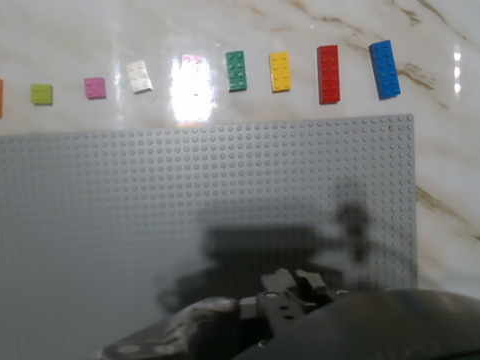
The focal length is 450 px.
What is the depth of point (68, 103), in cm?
39.7
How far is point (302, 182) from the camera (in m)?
0.405
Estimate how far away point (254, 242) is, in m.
0.405
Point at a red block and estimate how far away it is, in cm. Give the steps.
Pixel: (327, 51)
Endpoints: (327, 46), (330, 103)
Size in pixels = sqrt((330 - 327)^2 + (103 - 46)^2) = 57 px
Physical size: about 4.9 cm
Distance from the camera = focal length * physical size / size in pixels = 450 * 4.9 / 57 = 38.7 cm
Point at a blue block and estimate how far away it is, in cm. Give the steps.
Pixel: (382, 59)
Endpoints: (379, 42), (390, 97)
Size in pixels = sqrt((390 - 379)^2 + (97 - 42)^2) = 56 px
Physical size: about 4.9 cm
Distance from the camera = focal length * physical size / size in pixels = 450 * 4.9 / 56 = 39.4 cm
